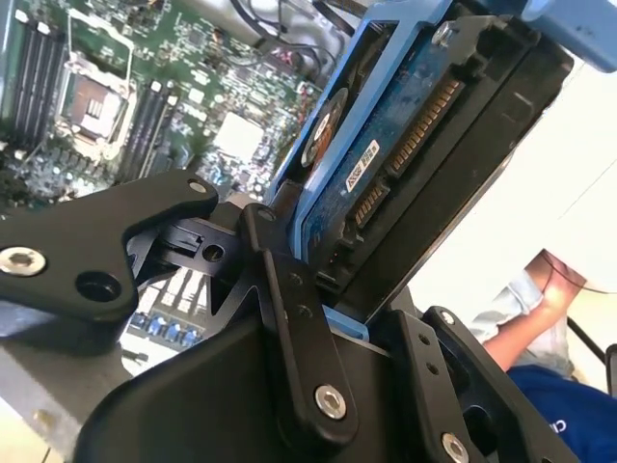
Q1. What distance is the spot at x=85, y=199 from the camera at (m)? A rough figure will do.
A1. 0.08 m or so.

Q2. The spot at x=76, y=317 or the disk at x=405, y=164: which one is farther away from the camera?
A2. The disk at x=405, y=164 sits farther back.

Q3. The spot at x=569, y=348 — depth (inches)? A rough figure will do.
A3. Roughly 44 in from the viewpoint.

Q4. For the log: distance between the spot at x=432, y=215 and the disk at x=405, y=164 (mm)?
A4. 15 mm or so.

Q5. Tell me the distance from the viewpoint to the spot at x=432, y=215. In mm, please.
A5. Somewhere near 96 mm.

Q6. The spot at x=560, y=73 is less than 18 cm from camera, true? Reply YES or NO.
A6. YES.

